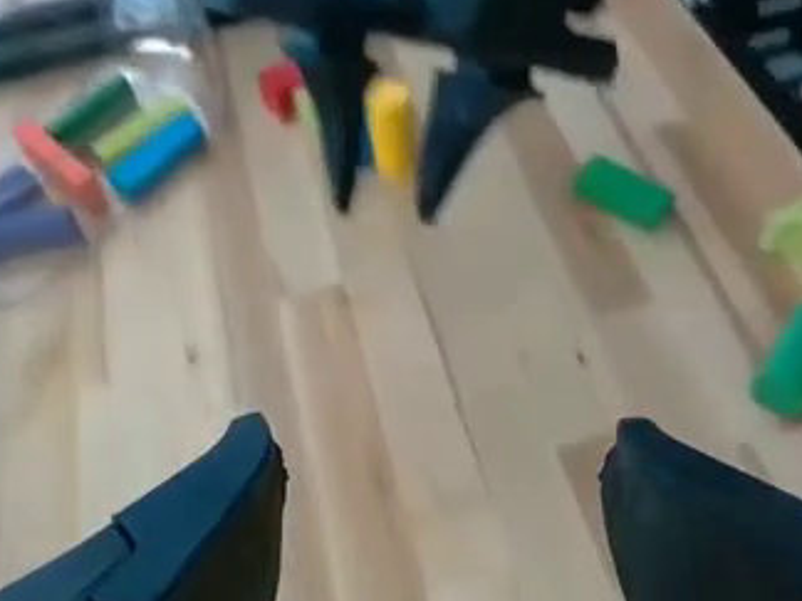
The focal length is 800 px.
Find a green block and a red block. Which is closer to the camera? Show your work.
Green block: pixel (615, 189), depth ≈ 51.1 cm
Red block: pixel (285, 112), depth ≈ 59.7 cm
Compare the depths: 51.1 < 59.7
Closer to the camera: green block
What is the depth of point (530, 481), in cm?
42.4
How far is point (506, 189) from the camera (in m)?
0.541
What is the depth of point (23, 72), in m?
0.664
